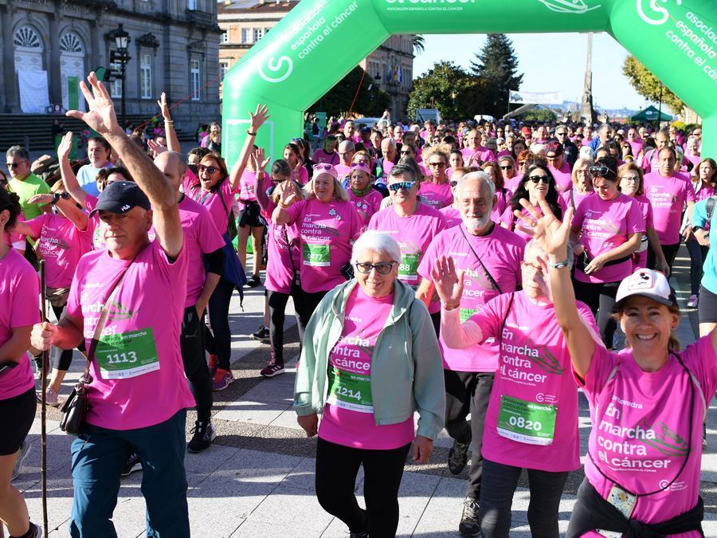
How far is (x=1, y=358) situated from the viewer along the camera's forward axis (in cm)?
352

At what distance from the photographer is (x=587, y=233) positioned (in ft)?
22.3

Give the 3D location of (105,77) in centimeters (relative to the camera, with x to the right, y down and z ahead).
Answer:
(-588, -445, 1873)

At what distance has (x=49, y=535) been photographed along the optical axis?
13.8 feet

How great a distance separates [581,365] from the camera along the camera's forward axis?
3095mm

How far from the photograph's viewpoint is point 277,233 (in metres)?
6.95

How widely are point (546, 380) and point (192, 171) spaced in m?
5.35

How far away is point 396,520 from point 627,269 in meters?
3.80

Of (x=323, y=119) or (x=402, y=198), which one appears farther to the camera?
(x=323, y=119)

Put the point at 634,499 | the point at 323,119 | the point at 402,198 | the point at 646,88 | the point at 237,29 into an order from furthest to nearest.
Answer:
1. the point at 237,29
2. the point at 646,88
3. the point at 323,119
4. the point at 402,198
5. the point at 634,499

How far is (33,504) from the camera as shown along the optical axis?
4579 millimetres

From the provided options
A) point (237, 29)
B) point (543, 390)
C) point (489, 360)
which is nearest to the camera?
point (543, 390)

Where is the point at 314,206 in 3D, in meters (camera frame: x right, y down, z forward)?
(-0.36, -0.52, 6.67)

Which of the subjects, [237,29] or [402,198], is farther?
[237,29]

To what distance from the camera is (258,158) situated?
25.3 feet

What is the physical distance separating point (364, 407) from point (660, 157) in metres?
7.23

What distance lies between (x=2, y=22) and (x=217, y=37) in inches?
646

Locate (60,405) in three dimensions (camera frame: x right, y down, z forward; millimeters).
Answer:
(-2263, 1033, 6098)

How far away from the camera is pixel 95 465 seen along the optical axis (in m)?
3.27

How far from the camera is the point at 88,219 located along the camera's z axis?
6128mm

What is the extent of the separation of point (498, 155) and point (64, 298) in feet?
22.0

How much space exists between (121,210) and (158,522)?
4.26ft

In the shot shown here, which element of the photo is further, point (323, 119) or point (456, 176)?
point (323, 119)
